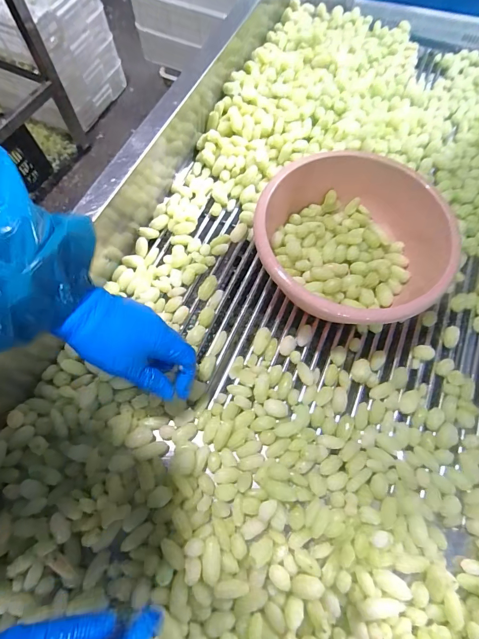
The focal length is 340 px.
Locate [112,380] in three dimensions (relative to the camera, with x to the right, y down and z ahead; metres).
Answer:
(-0.149, 0.072, 0.400)

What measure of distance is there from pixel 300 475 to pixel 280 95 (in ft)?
1.850

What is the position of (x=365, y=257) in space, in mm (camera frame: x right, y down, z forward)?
(174, -85, 469)

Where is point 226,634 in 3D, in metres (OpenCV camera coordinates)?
(-0.012, 0.287, 0.311)

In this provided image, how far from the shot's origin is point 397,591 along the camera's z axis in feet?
1.099

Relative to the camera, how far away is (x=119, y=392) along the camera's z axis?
400 mm

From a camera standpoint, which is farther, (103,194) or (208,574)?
(103,194)

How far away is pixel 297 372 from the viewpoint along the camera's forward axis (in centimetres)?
42.1

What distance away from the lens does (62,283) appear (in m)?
0.269

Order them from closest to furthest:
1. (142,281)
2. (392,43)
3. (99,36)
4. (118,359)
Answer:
(118,359)
(142,281)
(392,43)
(99,36)

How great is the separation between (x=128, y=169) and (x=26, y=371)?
0.901ft

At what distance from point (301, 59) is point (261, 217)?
15.64 inches

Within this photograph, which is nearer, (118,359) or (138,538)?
(118,359)

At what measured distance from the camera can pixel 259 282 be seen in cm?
46.3

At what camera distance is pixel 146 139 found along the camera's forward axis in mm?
439

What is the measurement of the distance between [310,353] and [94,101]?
4.974ft

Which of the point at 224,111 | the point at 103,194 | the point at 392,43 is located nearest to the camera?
the point at 103,194

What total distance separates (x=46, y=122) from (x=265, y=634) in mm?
1866

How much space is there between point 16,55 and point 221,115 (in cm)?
118.1

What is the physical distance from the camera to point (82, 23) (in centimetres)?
123.9

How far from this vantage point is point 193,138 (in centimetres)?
54.6

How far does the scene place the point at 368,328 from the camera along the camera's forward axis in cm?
44.0

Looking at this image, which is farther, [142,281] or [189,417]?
[142,281]
